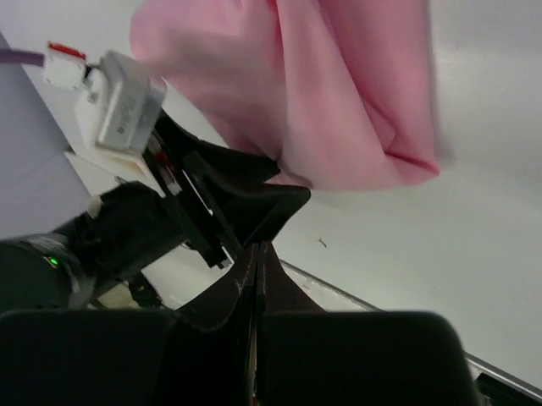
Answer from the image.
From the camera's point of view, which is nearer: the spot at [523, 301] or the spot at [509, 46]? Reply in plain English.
Between the spot at [523, 301] and the spot at [509, 46], the one closer to the camera is the spot at [509, 46].
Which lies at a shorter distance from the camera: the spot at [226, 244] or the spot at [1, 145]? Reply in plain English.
Between the spot at [226, 244] and the spot at [1, 145], the one closer to the camera is the spot at [226, 244].
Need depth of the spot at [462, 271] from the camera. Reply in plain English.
The scene depth at the spot at [462, 271] is 10.6 inches.
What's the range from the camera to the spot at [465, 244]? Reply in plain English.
Looking through the camera, the spot at [465, 244] is about 9.8 inches away.
